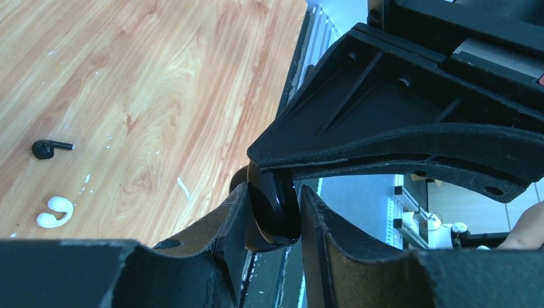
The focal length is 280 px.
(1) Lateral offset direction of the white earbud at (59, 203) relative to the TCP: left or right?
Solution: Left
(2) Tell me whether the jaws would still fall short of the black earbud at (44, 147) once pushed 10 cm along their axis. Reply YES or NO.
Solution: NO
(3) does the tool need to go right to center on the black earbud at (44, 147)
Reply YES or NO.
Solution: NO
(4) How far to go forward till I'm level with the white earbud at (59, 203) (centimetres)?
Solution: 4.1 cm
